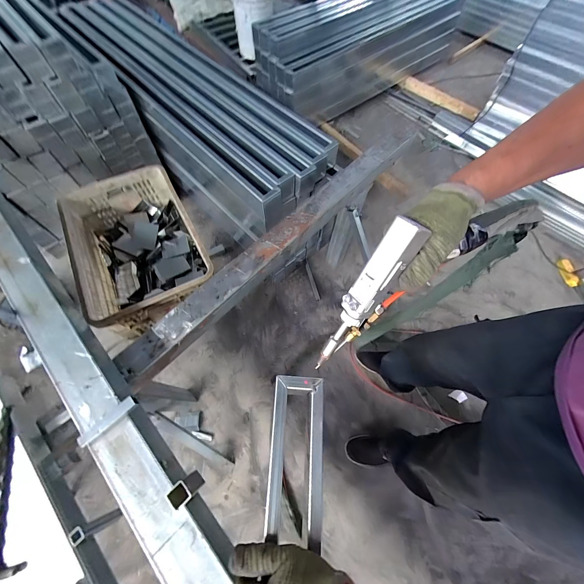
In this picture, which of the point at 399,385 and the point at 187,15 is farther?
the point at 187,15

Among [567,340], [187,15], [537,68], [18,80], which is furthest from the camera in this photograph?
[187,15]

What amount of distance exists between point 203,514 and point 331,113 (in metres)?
2.282

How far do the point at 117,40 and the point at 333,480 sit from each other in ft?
6.954

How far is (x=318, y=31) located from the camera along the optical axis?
5.279 ft

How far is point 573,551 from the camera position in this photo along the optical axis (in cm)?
36.6

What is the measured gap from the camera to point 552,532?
37.9 cm

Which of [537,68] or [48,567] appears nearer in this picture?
[48,567]

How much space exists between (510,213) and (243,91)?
1.140m

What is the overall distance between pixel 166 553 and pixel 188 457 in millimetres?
762

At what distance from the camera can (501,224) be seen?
1.263 feet

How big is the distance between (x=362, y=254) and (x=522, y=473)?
123.3cm

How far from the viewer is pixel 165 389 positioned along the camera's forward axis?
905 mm

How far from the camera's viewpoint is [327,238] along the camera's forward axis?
1.431m

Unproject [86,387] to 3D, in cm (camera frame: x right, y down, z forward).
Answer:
(-40.0, 18.7, 51.2)

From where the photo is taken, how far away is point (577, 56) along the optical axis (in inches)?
57.62

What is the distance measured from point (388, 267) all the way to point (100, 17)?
184.5cm

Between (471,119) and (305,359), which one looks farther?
(471,119)

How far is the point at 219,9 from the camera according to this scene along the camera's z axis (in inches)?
76.53

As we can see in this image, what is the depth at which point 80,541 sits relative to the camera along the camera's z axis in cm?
44.3

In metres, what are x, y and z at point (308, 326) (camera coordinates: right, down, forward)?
(0.083, 0.181, 1.363)

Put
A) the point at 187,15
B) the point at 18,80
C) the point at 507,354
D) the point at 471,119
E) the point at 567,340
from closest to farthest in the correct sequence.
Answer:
1. the point at 567,340
2. the point at 507,354
3. the point at 18,80
4. the point at 187,15
5. the point at 471,119

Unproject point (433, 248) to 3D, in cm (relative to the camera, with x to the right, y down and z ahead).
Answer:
(16.7, -5.2, 31.1)
